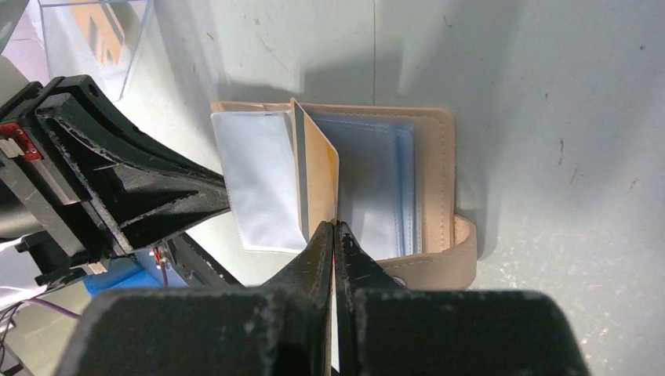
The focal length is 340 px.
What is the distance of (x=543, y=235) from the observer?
4.31 inches

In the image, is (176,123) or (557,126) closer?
(557,126)

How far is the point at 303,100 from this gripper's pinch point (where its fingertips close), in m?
0.063

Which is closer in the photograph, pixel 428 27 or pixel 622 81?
pixel 622 81

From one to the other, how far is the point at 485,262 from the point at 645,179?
0.058m

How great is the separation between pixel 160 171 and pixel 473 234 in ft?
0.569

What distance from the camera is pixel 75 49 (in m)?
0.405

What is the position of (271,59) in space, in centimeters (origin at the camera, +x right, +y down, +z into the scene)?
(-3.1, -6.4, 16.7)

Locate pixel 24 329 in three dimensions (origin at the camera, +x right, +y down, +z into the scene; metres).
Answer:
(-0.702, 0.316, 0.757)

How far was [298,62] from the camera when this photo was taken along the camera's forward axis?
15.4 centimetres

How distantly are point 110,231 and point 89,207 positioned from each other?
2.1cm

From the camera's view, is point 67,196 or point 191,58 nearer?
point 67,196

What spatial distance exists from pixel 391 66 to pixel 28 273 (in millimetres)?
508

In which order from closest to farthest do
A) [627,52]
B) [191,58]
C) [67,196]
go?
[627,52], [67,196], [191,58]

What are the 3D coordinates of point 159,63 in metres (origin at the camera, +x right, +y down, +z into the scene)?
(-0.136, -0.098, 0.260)

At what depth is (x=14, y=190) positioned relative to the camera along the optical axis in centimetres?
16.1

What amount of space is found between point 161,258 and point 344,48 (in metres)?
0.531

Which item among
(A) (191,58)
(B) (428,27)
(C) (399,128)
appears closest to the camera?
(B) (428,27)

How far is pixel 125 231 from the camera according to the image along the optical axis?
0.206 m

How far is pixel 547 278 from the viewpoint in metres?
0.115

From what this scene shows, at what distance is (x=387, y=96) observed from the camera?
0.129 m

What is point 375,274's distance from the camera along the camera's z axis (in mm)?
88

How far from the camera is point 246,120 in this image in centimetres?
18.9

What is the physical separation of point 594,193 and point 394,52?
0.076 m

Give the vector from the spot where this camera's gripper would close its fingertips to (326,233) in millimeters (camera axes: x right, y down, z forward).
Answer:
(-3, -1, -22)

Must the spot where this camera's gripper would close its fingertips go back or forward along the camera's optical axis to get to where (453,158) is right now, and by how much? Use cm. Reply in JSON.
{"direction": "back", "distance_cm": 3.0}

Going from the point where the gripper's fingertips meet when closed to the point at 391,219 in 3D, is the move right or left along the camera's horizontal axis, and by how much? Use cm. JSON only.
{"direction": "right", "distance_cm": 2.6}
